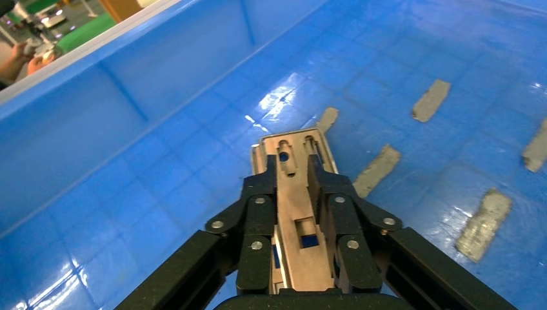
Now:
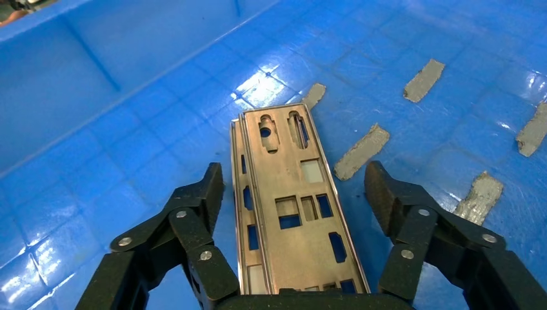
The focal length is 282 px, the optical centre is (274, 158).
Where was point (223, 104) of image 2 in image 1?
[243, 130]
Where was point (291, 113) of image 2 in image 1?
[306, 138]
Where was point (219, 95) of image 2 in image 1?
[238, 121]
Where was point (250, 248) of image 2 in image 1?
[276, 266]
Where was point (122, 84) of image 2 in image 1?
[149, 115]
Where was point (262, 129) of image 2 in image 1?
[281, 154]
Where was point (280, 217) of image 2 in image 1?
[300, 238]
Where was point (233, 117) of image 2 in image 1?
[253, 143]
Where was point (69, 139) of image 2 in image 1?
[105, 168]
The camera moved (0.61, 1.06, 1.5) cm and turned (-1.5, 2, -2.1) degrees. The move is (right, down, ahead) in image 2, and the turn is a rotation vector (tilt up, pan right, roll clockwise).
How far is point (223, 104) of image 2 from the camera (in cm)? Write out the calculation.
Match in image 1: (243, 130)
Lens distortion: small
Corrected for the turn = (243, 130) rotated by (1.5, -2, 2.1) degrees = (234, 121)
Disparity in y = 121 - 104 = 17 px
Pixels from centre = 121 - 158 = -37 px
Depth = (focal length × move down - pixels from centre × move ahead) / disparity = (282 × 1.06 - (-37) × 1.5) / 17 = (298.92 - (-55.5)) / 17 = 354.42 / 17 = 20.8 cm
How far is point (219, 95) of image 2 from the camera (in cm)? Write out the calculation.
Match in image 1: (238, 121)
Lens distortion: small
Corrected for the turn = (238, 121) rotated by (1.5, -2, 2.1) degrees = (229, 112)
Disparity in y = 112 - 95 = 17 px
Pixels from centre = 112 - 158 = -46 px
Depth = (focal length × move down - pixels from centre × move ahead) / disparity = (282 × 1.06 - (-46) × 1.5) / 17 = (298.92 - (-69)) / 17 = 367.92 / 17 = 21.6 cm
